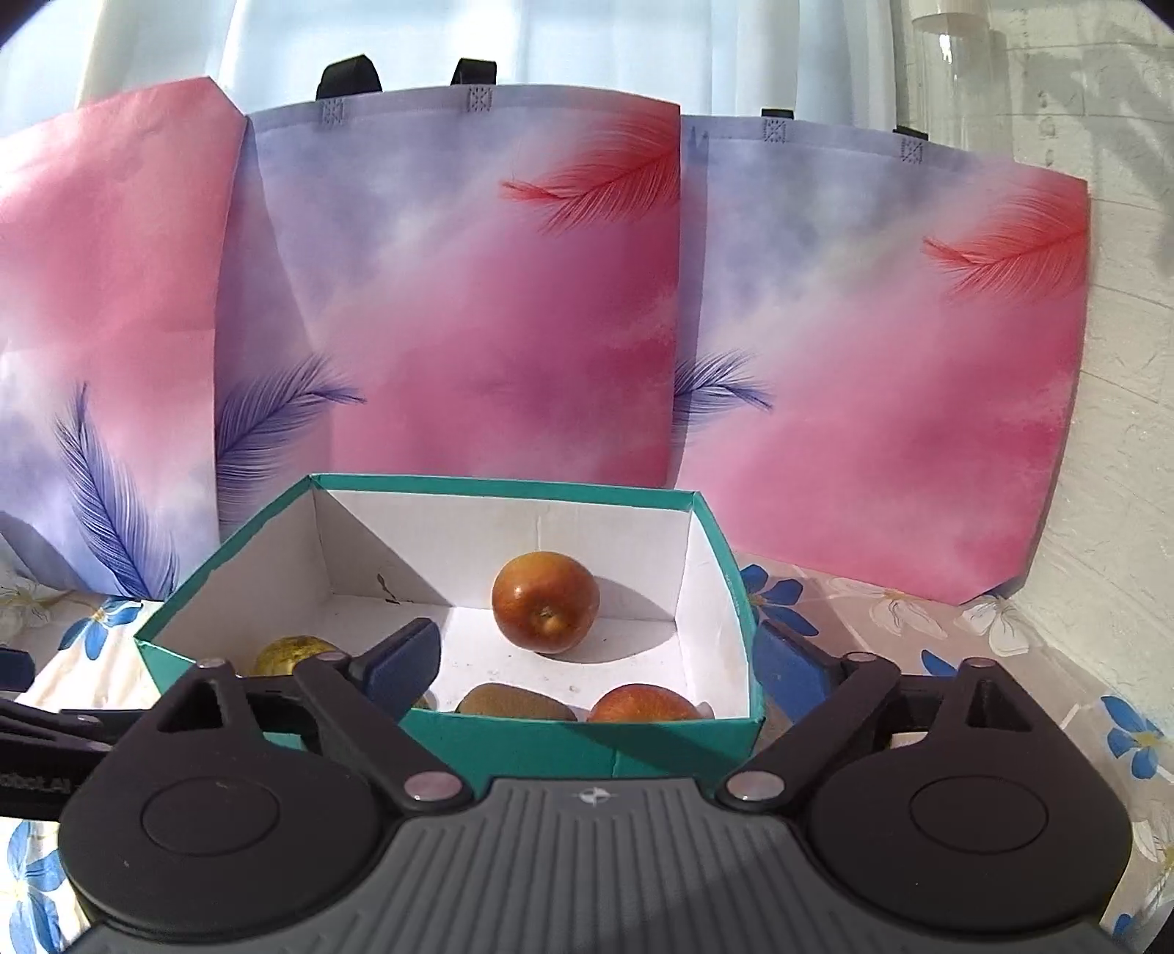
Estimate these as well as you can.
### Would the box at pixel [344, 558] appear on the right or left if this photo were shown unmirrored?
Left.

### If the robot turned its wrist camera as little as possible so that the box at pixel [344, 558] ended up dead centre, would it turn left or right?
Left.

